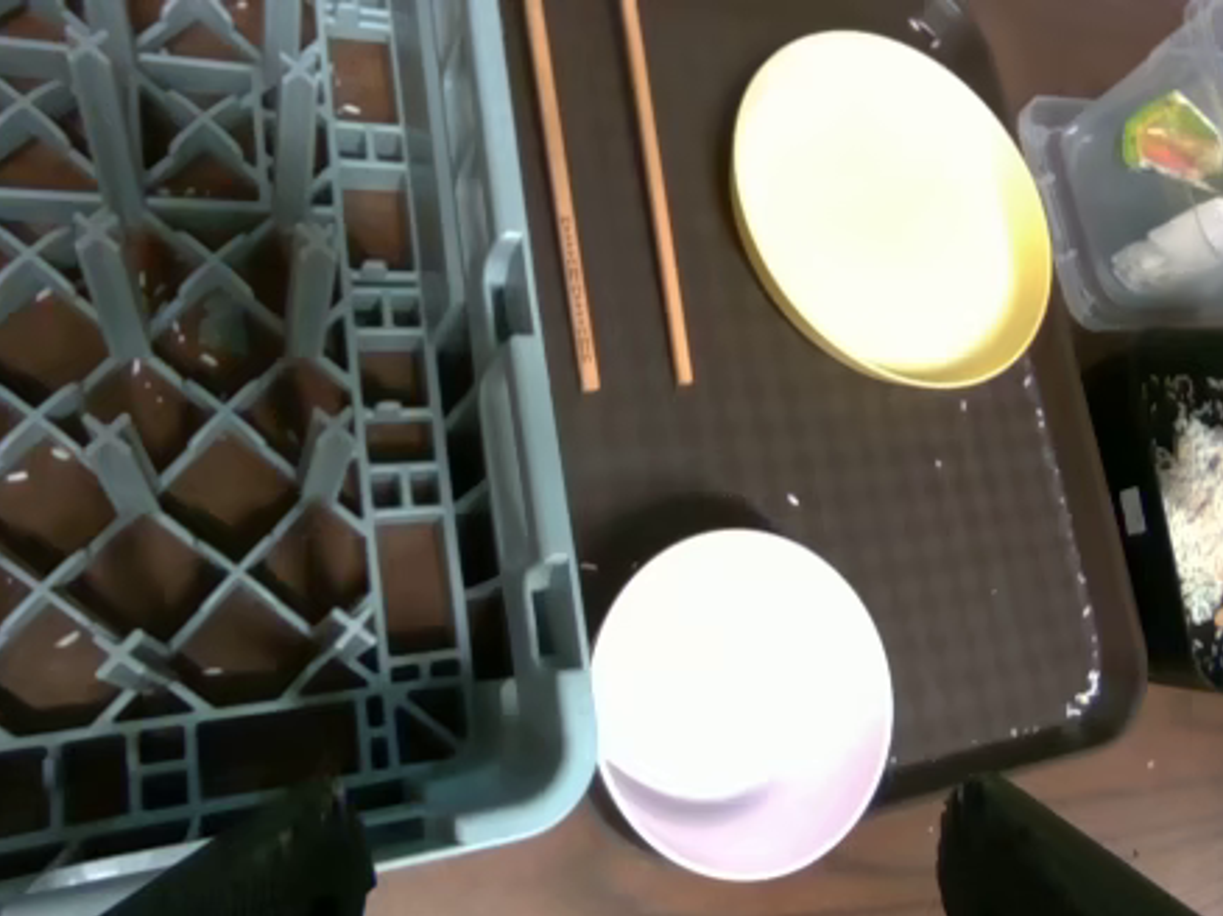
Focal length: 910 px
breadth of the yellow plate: 18.4 cm
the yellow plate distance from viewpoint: 44.5 cm
